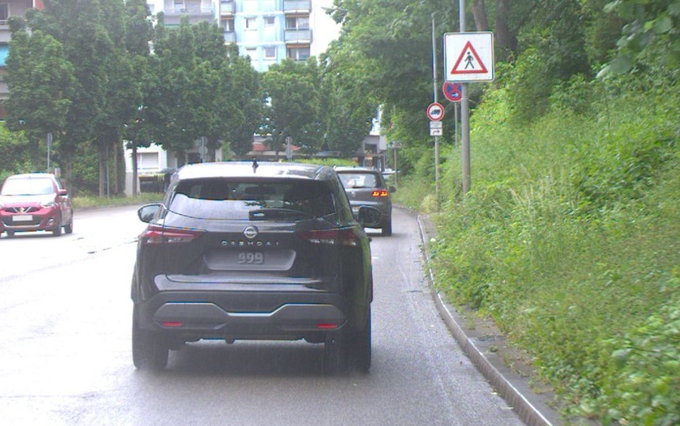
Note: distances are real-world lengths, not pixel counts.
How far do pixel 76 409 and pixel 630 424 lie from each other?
388cm

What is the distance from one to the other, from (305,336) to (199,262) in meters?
0.92

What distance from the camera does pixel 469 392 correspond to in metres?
16.1

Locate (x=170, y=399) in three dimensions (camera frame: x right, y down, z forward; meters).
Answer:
(-1.15, 1.25, 15.22)

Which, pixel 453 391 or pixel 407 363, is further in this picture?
pixel 407 363

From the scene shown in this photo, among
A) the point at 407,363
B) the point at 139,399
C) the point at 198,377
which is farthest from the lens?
the point at 407,363

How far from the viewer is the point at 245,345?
637 inches

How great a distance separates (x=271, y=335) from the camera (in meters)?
16.0

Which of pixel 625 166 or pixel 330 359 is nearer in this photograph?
pixel 330 359

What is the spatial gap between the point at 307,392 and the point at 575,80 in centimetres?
2654

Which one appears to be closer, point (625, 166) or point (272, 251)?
point (272, 251)

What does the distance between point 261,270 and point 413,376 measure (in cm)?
189

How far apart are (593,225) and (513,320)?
3085mm

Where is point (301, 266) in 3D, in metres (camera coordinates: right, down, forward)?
(-0.27, 0.38, 15.97)

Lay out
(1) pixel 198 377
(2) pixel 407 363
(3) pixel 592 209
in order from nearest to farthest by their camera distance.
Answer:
(1) pixel 198 377
(2) pixel 407 363
(3) pixel 592 209

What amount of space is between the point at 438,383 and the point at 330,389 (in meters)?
0.88

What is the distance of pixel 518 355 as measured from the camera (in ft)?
57.0

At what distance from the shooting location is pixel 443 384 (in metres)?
16.5

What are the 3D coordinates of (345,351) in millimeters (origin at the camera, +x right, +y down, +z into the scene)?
(42, 981, 16145)

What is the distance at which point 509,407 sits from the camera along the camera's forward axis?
14.9 m

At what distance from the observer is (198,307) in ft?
52.5

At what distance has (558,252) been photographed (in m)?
20.6

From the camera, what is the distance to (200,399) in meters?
15.3
